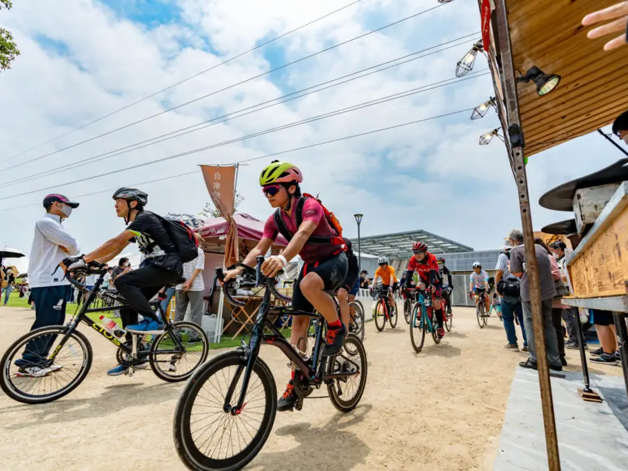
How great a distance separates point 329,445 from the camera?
2503 mm

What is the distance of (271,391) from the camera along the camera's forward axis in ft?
7.72

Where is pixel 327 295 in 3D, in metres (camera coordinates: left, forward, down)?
(-0.11, 2.68, 0.50)

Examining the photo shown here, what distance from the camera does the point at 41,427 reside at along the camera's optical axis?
108 inches

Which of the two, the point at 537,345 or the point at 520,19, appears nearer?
the point at 537,345

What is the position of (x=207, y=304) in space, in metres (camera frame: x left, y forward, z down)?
(3.09, 9.34, 2.00)

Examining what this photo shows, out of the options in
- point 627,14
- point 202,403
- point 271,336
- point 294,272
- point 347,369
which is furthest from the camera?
point 294,272

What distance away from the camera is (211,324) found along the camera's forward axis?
7.42 meters

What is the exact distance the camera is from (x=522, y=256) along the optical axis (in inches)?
211

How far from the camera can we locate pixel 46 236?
4169 millimetres

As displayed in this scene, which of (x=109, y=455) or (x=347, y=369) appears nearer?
(x=109, y=455)

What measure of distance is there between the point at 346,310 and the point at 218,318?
10.6 ft

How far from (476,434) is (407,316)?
7660 mm

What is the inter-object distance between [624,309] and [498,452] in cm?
161

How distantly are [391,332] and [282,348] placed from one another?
7.56 metres

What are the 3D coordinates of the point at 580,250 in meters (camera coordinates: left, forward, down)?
(-1.82, 2.19, 0.10)

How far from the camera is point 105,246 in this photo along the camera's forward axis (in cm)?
378

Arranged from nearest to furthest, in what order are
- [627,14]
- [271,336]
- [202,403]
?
[627,14]
[202,403]
[271,336]

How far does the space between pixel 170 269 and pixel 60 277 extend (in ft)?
4.76

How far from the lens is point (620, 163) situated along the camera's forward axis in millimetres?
1529

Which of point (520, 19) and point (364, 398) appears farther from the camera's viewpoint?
point (364, 398)

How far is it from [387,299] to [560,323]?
4960 millimetres

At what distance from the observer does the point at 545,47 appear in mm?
3062
